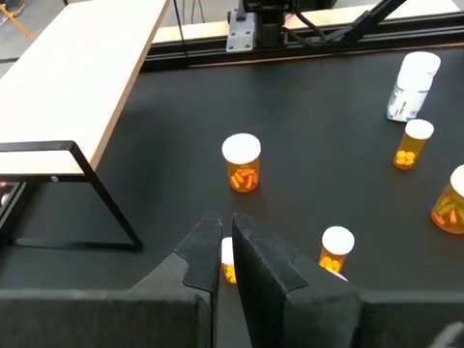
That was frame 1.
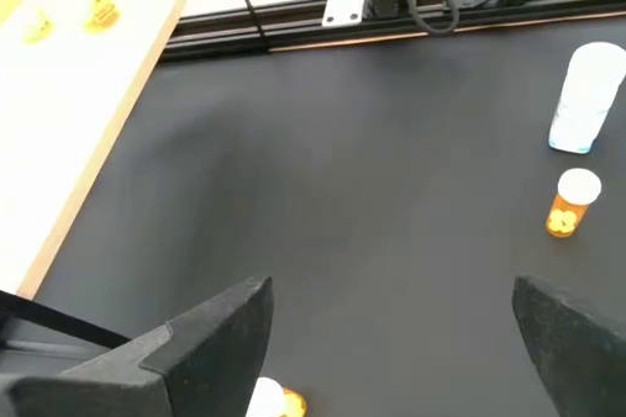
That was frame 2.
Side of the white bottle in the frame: right.
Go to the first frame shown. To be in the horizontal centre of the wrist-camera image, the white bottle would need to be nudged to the left.
